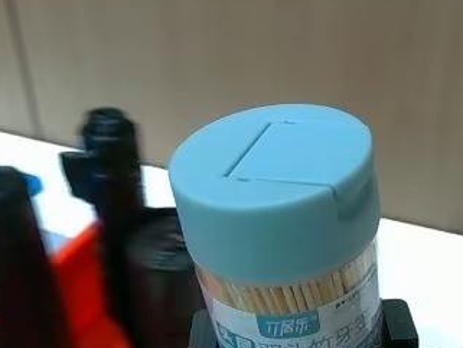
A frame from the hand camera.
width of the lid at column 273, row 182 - 4.1 cm
